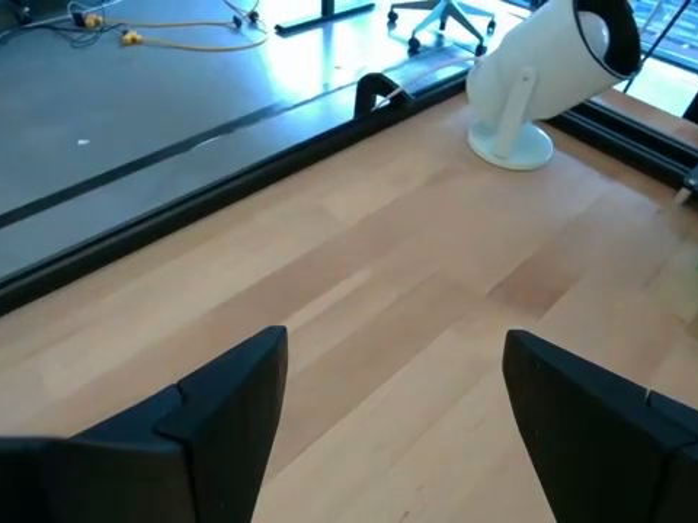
The camera is separated from the point at (80, 95) by 86.5 in.
The point at (151, 298) lies at a distance from the point at (642, 372) of about 16.1 in.
The distance between the camera and the point at (370, 299) comes out to 16.2 in.
The point at (642, 372) lies at roughly 14.9 in from the camera.
With the point at (151, 298) set to zero depth, the point at (182, 163) sits at 59.3 in.
Of the two, the point at (39, 55) and the point at (668, 368), the farther is the point at (39, 55).
